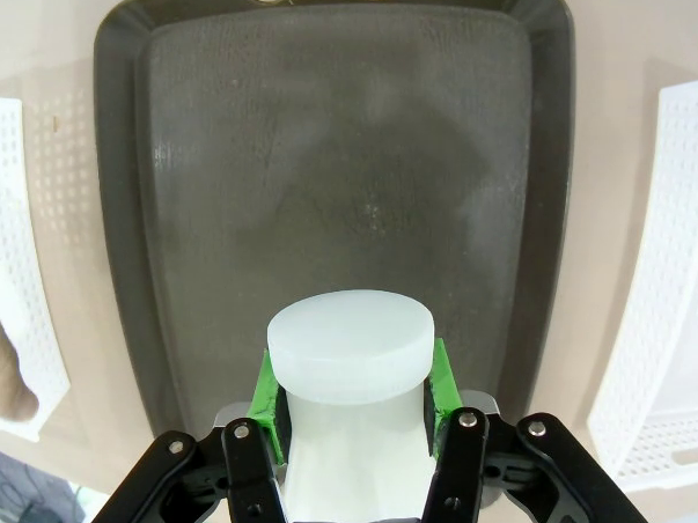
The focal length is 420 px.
(1) From where this photo was taken, how far away is the flask at pixel (350,341)?
A. 173 mm B. 82 mm C. 119 mm D. 251 mm
Solution: C
(2) Of the two, point (594,4) and point (184,390), which is closest to the camera?
A. point (184,390) B. point (594,4)
Solution: B
(3) How far off is the tray at pixel (328,137) from whoever took this picture?
A. 126 mm B. 66 mm C. 241 mm
Solution: C
(4) Point (271,505) — depth?
A. 51 mm B. 80 mm C. 124 mm
Solution: B
(5) how far away is point (169,207) from the camera in this shot
A. 71 mm B. 263 mm C. 37 mm D. 137 mm
Solution: B
(6) In three-dimensional space, how far apart are the flask at pixel (350,341) and the tray at pixel (328,137)?
A. 156 mm B. 333 mm C. 74 mm D. 707 mm
Solution: A
(7) What is the distance between the camera and point (340,141)?
A. 242 mm B. 382 mm
Solution: A
